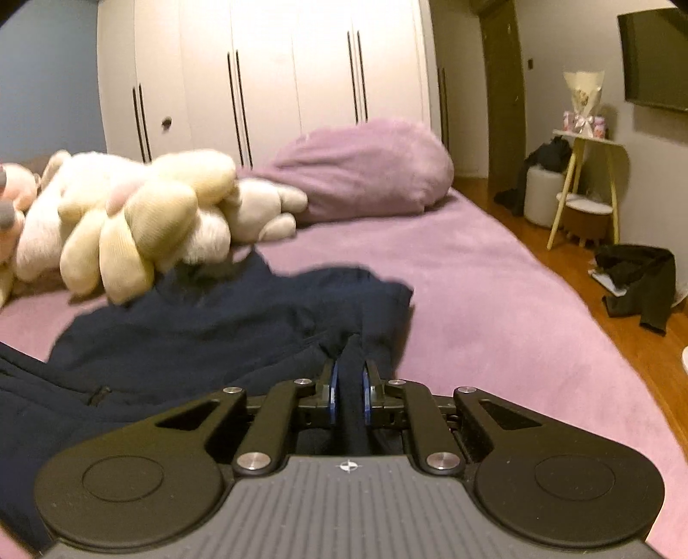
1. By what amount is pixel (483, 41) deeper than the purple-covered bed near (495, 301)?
230.9 cm
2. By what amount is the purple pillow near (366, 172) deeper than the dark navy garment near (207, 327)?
37.7 cm
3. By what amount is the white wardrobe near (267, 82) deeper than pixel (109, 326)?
140.6 cm
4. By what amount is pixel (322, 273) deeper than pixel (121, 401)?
19.5 cm
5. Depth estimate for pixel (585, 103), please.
119.9 cm
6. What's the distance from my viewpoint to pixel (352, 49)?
165.7 cm
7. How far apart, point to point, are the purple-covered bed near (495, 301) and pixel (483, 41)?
388.2 cm
